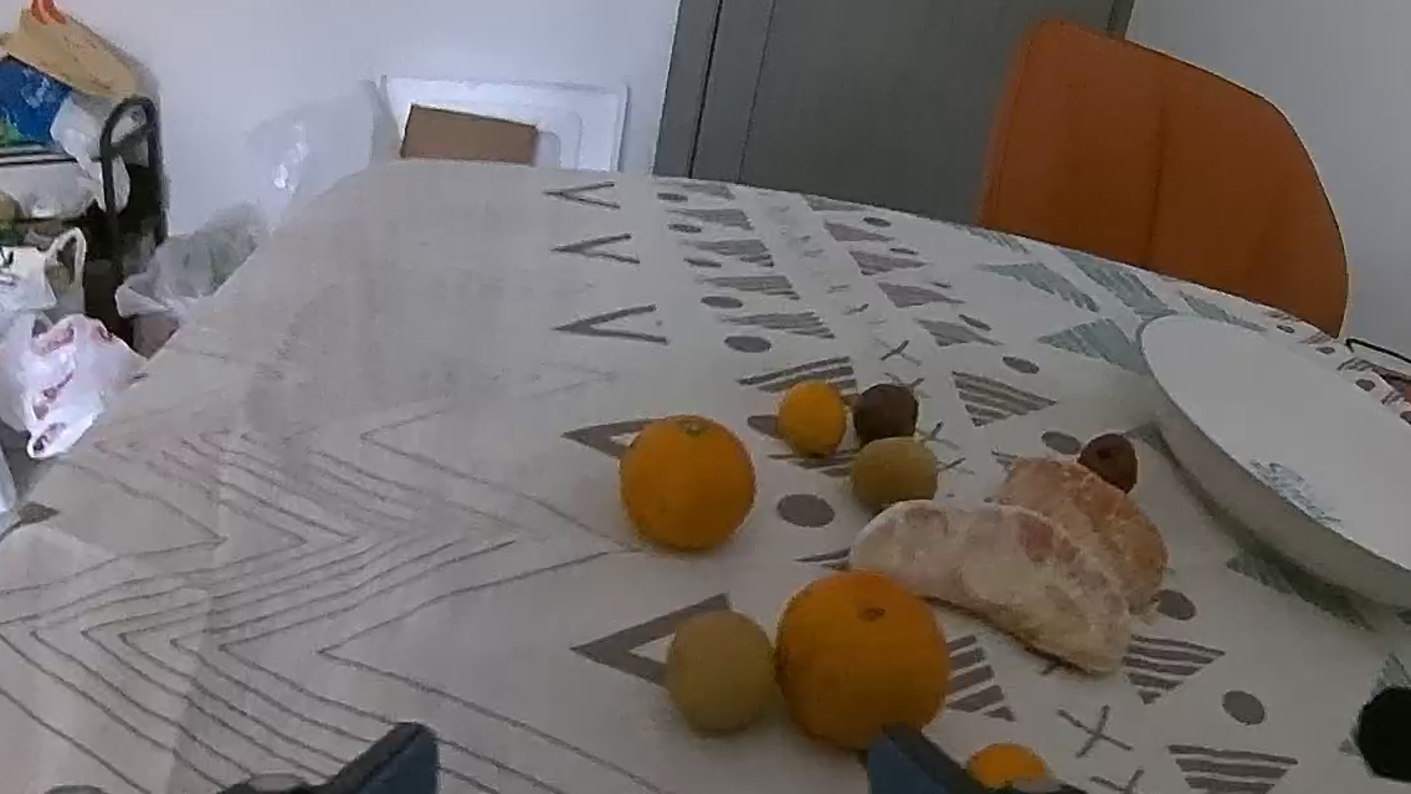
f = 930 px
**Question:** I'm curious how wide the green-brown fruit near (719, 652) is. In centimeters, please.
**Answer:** The green-brown fruit near (719, 652): about 2.5 centimeters.

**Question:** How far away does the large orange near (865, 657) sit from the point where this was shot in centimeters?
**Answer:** Around 20.1 centimeters.

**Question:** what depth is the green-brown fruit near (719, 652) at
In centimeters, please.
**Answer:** 20.8 centimeters from the camera.

